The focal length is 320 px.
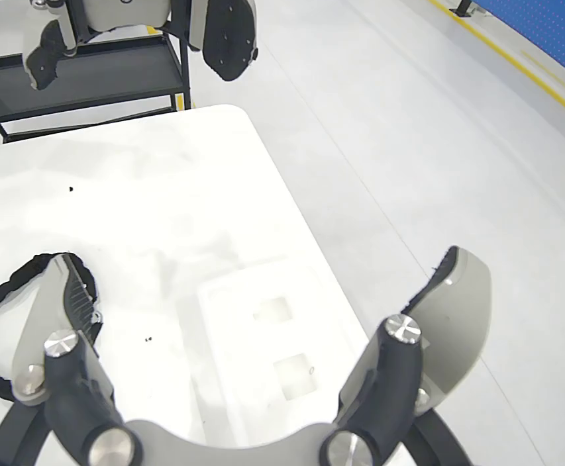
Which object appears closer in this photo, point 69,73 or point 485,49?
point 69,73

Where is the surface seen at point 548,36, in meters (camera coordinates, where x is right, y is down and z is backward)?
(1.764, -1.301, -2.145)

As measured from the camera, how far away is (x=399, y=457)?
0.39 m

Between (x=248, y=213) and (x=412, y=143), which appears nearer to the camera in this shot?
(x=248, y=213)

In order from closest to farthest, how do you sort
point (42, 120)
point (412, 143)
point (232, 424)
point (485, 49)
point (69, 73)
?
point (232, 424)
point (69, 73)
point (42, 120)
point (412, 143)
point (485, 49)

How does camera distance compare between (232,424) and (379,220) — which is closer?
(232,424)

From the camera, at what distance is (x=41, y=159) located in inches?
21.51

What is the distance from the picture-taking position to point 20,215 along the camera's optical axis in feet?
1.58

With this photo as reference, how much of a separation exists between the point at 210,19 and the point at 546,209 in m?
1.88

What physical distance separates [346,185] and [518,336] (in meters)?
0.86

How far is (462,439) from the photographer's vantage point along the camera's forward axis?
99.2cm

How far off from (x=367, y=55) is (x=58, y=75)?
5.538 ft

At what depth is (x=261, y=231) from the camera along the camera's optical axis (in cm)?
54.9

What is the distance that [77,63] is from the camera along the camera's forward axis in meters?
1.01

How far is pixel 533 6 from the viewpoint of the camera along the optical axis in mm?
2134

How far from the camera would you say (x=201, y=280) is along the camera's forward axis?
19.14 inches

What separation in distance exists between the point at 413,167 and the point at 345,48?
37.14 inches

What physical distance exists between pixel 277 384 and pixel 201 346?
0.396ft

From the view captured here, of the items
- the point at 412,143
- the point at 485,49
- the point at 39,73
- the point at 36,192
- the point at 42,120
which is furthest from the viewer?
the point at 485,49

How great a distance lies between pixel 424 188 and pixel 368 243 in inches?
17.01

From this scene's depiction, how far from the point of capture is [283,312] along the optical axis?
45.8 cm

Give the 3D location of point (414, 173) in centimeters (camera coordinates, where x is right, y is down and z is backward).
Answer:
(59.4, -27.5, -152.2)

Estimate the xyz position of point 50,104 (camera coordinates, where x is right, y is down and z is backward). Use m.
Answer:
(-0.723, -0.403, -0.890)
